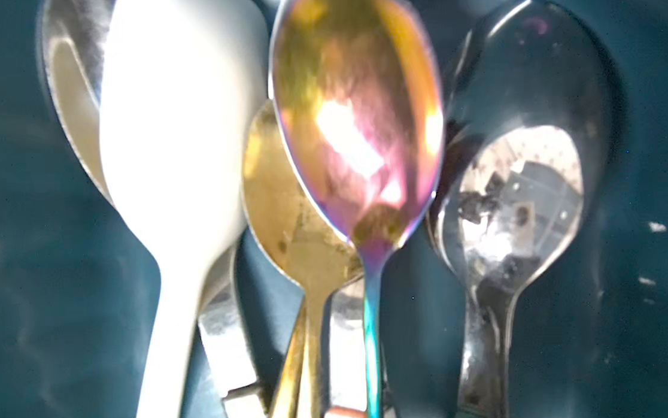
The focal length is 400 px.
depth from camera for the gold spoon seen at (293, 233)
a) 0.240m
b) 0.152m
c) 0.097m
c
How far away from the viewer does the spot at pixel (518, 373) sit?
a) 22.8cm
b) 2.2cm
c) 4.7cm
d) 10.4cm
d
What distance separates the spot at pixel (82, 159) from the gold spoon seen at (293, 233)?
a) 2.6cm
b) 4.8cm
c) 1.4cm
b
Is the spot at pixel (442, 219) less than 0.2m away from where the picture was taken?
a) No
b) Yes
b
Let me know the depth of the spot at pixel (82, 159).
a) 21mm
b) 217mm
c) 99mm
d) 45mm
c
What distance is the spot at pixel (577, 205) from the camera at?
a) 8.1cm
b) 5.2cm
a
